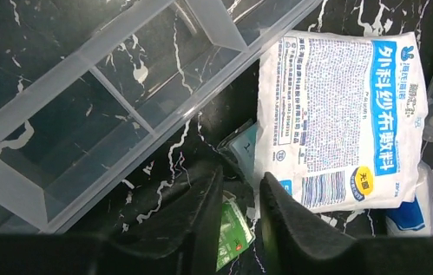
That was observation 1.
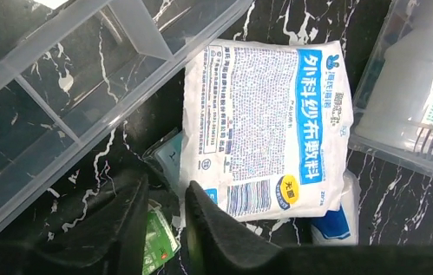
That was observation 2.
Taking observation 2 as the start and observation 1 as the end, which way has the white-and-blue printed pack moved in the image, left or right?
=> right
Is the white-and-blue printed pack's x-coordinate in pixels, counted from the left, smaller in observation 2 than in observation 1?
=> yes
